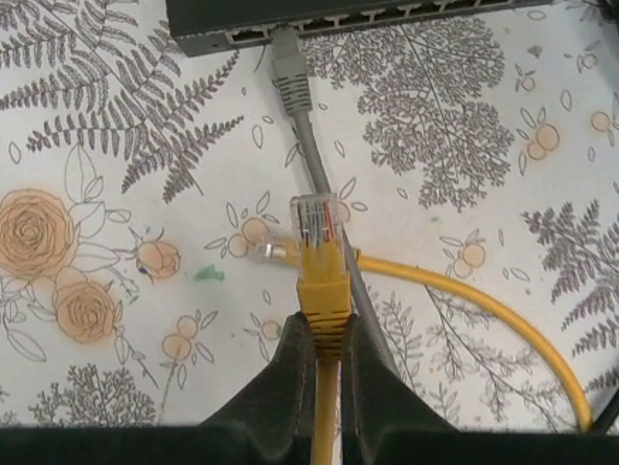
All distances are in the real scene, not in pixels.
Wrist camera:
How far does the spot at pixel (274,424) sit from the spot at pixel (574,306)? approx. 200 millimeters
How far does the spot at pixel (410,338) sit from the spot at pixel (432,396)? approx. 28 millimeters
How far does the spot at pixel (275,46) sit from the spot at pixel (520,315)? approx. 153 millimeters
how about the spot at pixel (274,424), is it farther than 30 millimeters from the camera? yes
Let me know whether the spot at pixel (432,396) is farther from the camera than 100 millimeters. yes
